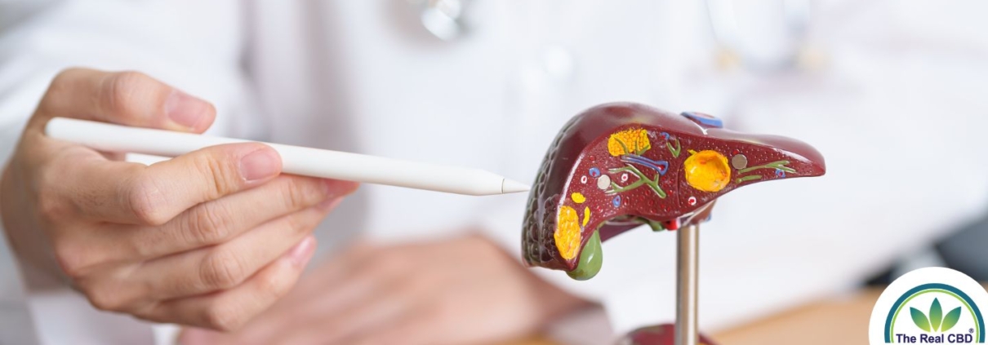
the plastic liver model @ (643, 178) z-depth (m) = 0.362
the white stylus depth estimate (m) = 0.416
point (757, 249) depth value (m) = 0.607
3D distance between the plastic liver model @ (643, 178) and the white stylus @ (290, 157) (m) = 0.130
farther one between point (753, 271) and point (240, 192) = point (753, 271)
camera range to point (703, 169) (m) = 0.362
